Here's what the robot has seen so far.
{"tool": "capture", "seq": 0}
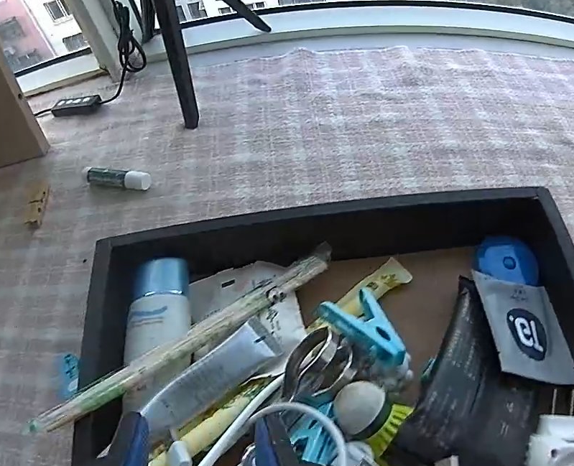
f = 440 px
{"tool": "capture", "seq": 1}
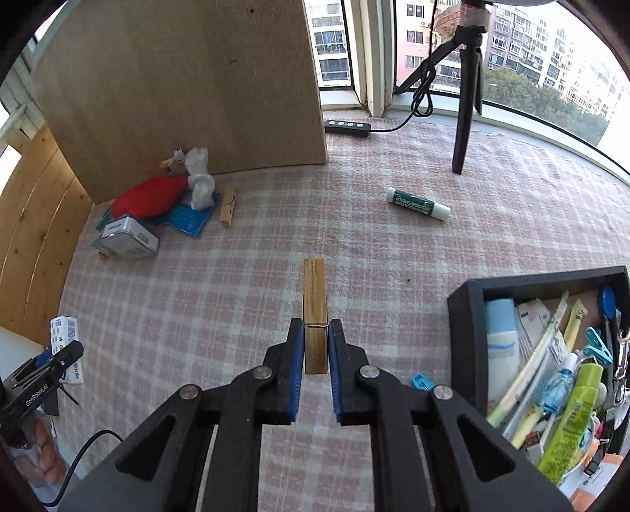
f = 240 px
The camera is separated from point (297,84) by 20.0 centimeters.
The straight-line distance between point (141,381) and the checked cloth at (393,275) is 31.0 centimeters.
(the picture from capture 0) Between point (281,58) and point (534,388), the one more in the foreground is point (534,388).
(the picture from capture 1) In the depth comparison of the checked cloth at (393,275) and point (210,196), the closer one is the checked cloth at (393,275).
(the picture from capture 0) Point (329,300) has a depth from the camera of 28.9 centimeters.
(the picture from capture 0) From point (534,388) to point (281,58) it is 39.5 centimeters.
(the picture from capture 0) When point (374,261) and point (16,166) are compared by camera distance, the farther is point (16,166).
